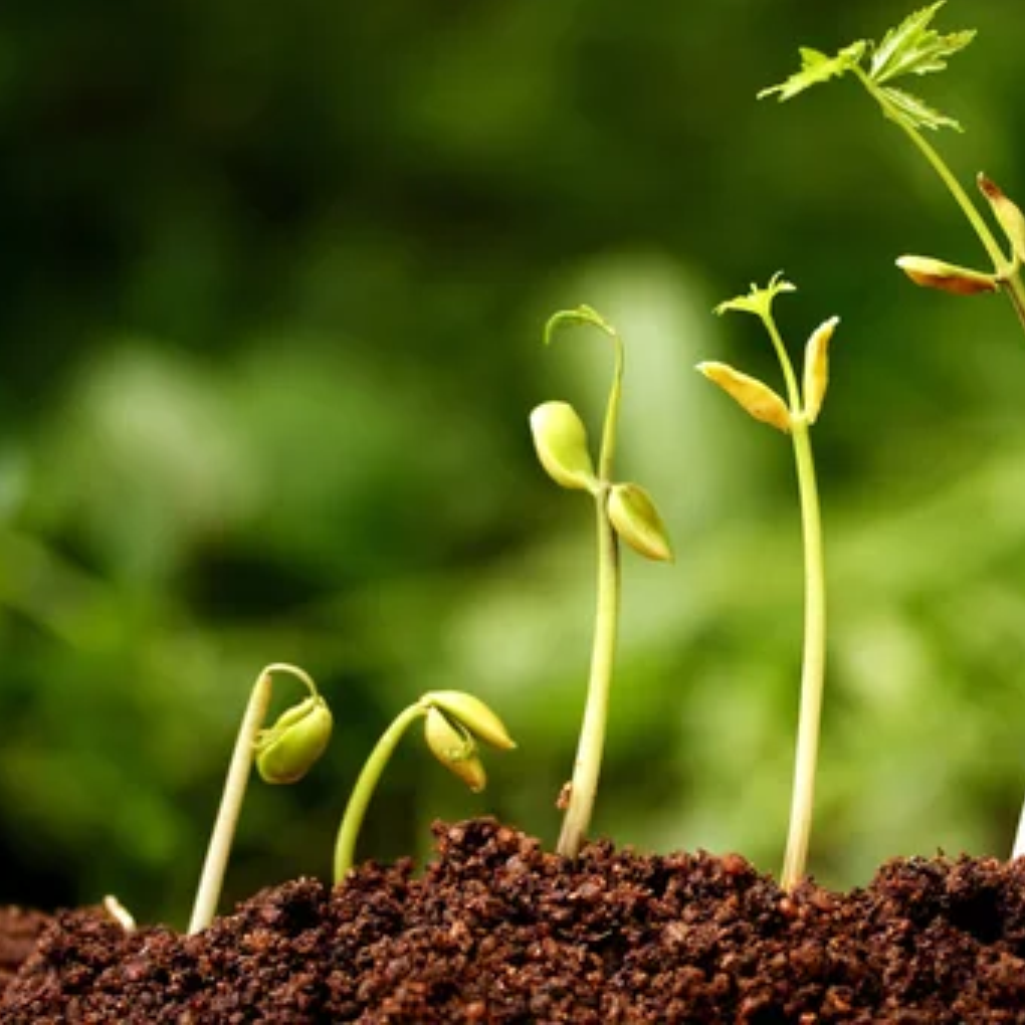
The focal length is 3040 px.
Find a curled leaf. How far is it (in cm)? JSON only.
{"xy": [815, 369], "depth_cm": 43.4}
